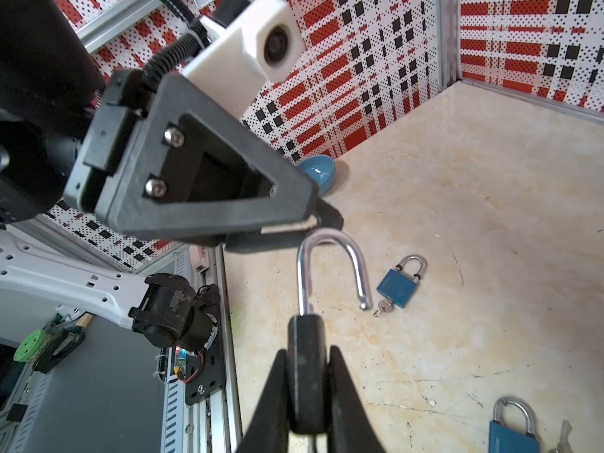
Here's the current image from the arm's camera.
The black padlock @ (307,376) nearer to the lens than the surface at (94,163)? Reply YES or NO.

YES

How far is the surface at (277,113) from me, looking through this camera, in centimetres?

roughly 60.4 cm

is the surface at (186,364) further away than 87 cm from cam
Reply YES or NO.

NO

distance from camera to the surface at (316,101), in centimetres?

roughly 61.5 cm

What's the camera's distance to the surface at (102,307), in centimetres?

roughly 34.5 cm

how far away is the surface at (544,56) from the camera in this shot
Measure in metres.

roughly 0.474 m

